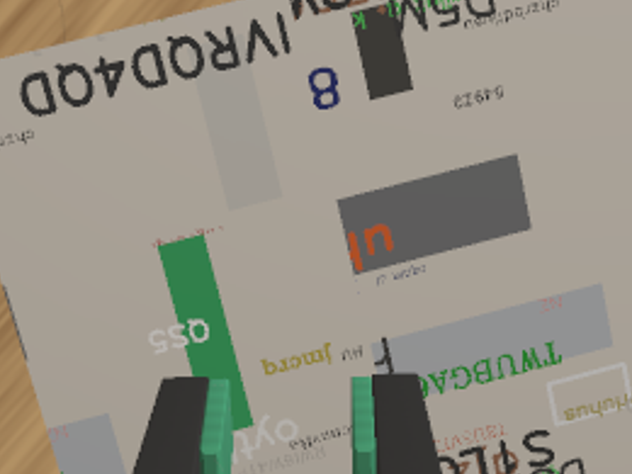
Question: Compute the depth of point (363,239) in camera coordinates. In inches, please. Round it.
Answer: 11 in

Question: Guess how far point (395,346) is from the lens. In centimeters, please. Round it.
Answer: 28 cm

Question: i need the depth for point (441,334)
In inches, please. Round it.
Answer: 11 in

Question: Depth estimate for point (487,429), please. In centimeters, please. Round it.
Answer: 29 cm

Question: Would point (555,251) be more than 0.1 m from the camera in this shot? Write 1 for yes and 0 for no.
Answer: 1

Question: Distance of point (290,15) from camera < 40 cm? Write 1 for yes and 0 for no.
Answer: 1

